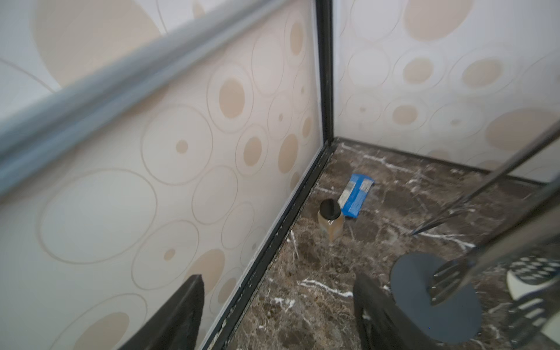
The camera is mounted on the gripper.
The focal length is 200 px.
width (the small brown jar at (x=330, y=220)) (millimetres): 52
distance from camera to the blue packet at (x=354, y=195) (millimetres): 510
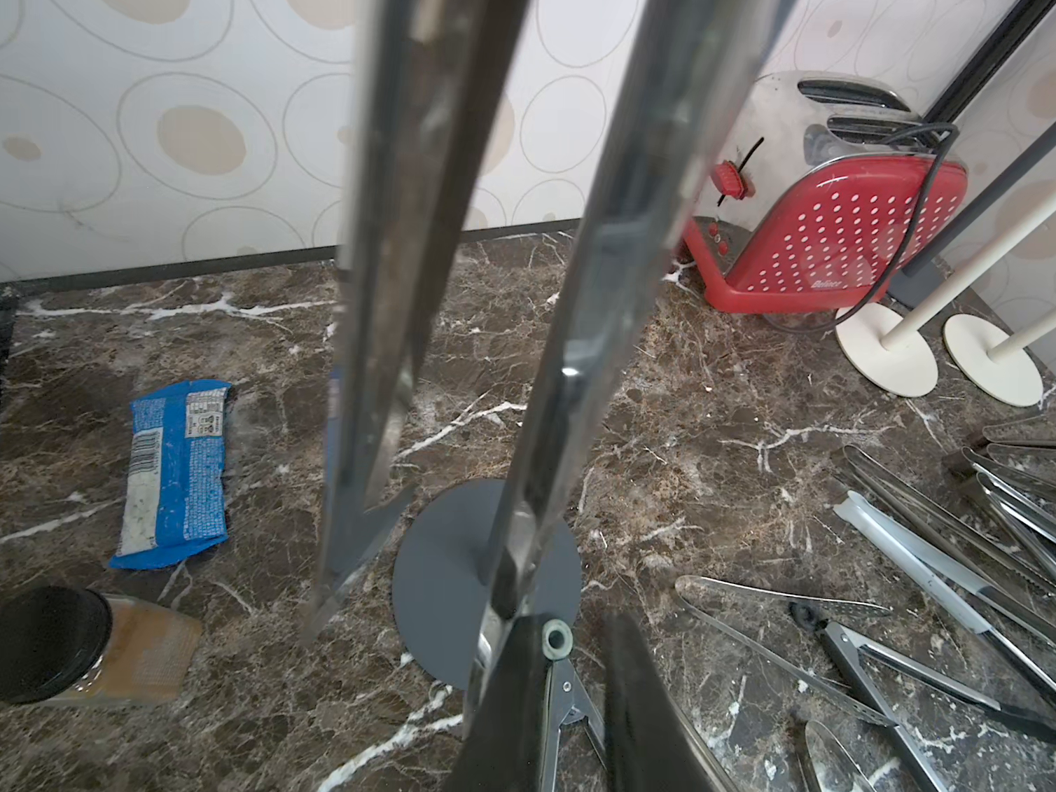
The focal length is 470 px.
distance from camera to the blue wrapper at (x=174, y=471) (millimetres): 330
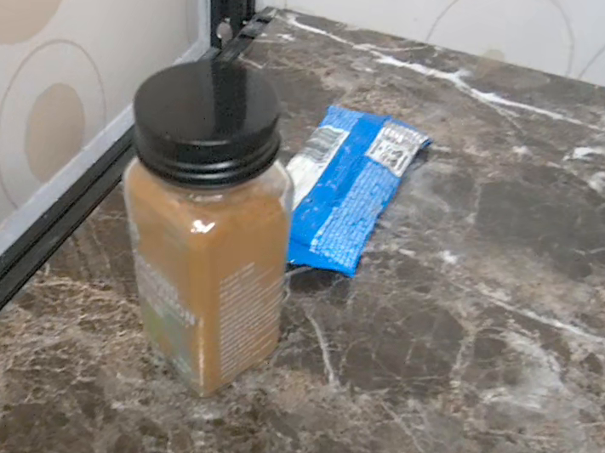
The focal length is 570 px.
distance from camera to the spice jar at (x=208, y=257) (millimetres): 171
